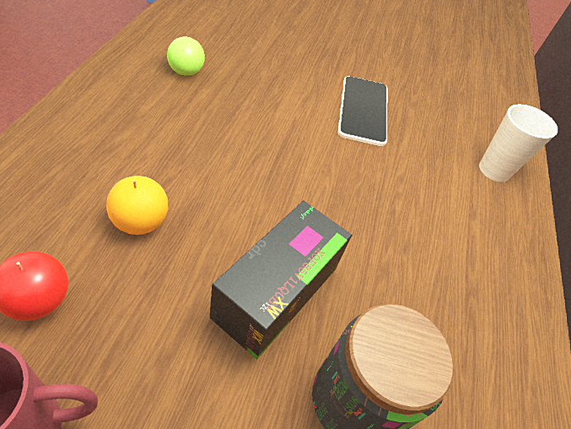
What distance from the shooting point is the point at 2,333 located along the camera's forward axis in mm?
413

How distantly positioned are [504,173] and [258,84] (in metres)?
0.40

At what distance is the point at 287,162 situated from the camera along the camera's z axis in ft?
2.01

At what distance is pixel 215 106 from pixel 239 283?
1.131ft

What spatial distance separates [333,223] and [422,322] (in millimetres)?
147

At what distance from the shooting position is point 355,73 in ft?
2.54

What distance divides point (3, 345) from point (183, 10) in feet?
2.25

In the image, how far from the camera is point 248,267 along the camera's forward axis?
0.42 metres

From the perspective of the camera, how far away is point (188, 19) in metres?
0.80

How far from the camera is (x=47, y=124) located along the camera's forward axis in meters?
0.58

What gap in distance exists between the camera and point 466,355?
1.571 feet

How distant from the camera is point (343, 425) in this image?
0.37 metres

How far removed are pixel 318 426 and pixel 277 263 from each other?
153 mm

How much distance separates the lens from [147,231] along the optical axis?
0.48 meters

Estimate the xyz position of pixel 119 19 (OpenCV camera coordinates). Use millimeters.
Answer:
(-818, -961, 2151)

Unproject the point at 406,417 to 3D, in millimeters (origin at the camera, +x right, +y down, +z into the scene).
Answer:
(86, 145, 323)

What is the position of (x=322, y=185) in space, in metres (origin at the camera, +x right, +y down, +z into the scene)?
(0.050, -0.039, 0.597)
